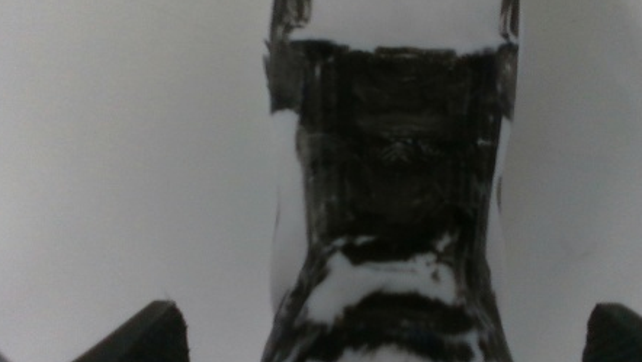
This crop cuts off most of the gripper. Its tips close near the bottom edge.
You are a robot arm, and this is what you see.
Estimate the distance from the fingertips to the shoe.
=> 3.2 cm
